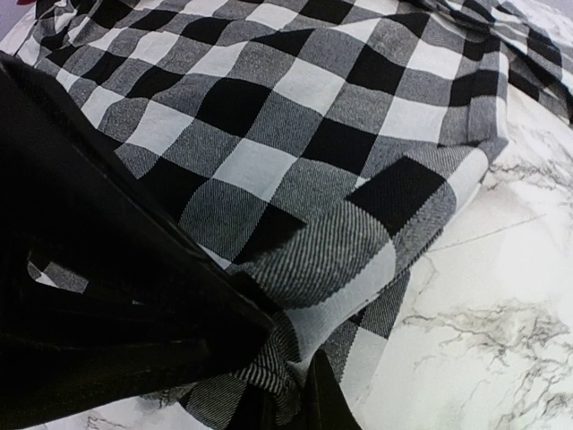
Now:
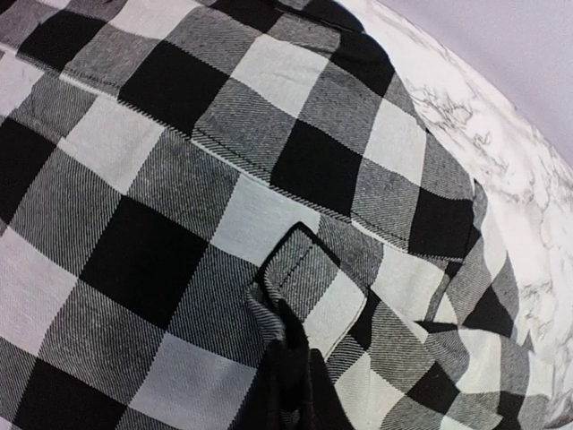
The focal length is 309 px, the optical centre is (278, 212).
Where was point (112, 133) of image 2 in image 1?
out of view
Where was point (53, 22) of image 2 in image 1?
out of view
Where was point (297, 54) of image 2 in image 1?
out of view
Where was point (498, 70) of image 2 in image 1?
out of view
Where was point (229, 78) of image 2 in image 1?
out of view
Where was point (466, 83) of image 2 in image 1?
out of view
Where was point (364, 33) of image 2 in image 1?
out of view
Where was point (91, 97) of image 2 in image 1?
out of view
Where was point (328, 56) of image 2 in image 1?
out of view
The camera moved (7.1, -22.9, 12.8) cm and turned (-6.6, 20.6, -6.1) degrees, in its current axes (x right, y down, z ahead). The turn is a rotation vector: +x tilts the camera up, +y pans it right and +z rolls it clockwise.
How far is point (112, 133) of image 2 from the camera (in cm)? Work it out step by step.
In image 1: out of view, so can't triangulate
Estimated depth ~ 11.7 cm
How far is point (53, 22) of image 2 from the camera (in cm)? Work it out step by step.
In image 1: out of view, so can't triangulate
Estimated depth ~ 11.7 cm
